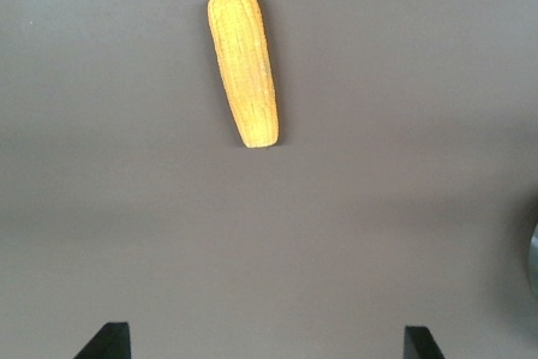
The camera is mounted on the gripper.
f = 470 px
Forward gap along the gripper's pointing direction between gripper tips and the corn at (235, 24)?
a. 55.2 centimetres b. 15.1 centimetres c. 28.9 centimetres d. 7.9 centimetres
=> c.
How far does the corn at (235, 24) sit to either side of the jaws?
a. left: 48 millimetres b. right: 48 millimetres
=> a.
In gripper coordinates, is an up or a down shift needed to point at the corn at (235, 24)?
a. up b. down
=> a.
